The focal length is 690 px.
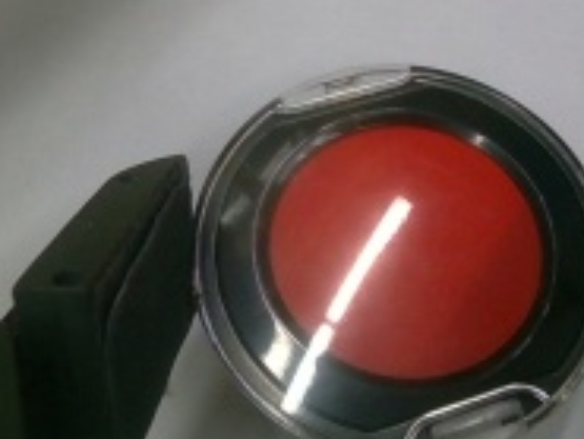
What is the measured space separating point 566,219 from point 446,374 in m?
0.03

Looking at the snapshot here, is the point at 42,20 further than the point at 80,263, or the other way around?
the point at 42,20

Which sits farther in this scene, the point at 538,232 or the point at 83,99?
the point at 83,99

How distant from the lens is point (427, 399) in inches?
3.16

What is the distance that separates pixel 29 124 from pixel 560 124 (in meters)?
0.11

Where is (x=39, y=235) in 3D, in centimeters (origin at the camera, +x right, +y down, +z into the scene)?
(-4.7, 0.3, 13.1)

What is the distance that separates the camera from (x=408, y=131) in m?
0.09

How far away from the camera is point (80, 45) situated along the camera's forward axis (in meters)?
0.15

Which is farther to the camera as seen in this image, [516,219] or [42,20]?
[42,20]

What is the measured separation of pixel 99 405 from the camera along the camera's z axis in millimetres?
70

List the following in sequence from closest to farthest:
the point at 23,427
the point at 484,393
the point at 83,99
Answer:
the point at 23,427 → the point at 484,393 → the point at 83,99

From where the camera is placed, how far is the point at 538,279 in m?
0.09

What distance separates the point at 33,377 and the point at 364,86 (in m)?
0.06

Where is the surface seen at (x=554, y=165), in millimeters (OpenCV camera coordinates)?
(36, -7, 91)

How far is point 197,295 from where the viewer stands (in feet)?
0.28

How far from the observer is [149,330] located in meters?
0.08

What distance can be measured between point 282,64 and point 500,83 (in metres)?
0.05

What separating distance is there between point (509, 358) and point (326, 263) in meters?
0.03

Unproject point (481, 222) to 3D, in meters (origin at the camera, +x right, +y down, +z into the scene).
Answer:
(0.025, 0.000, 0.088)

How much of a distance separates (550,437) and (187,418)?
0.06 meters

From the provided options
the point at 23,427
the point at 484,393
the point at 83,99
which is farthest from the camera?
the point at 83,99

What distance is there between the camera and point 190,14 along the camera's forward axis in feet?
0.50

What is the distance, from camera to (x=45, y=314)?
0.07m
